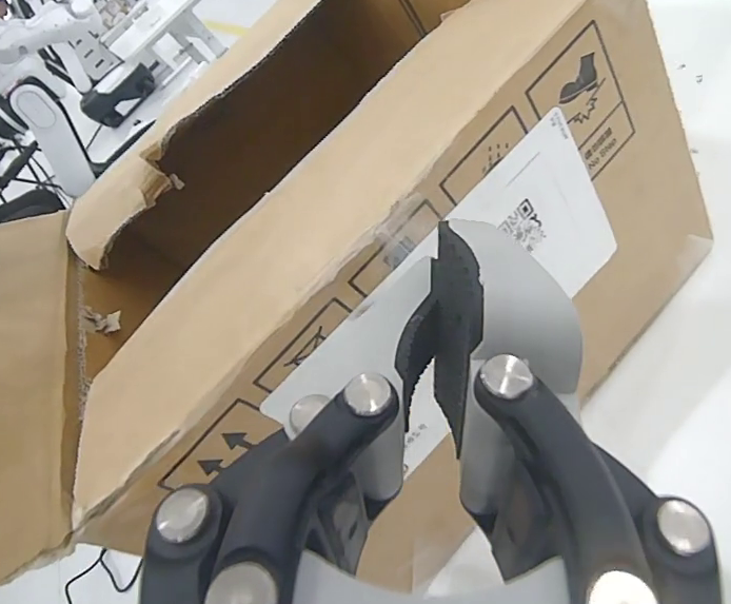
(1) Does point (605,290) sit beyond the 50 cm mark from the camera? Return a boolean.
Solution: False
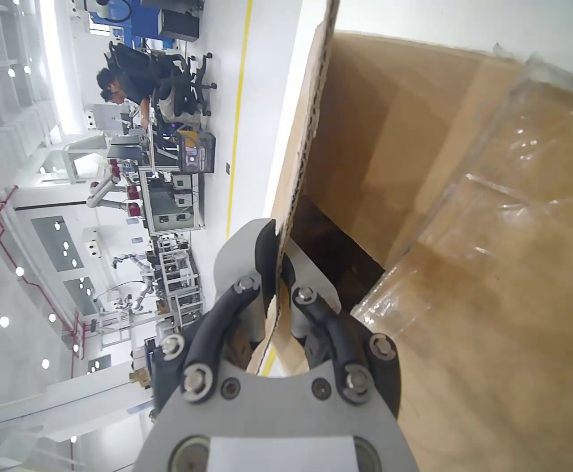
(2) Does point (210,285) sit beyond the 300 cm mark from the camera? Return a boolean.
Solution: True
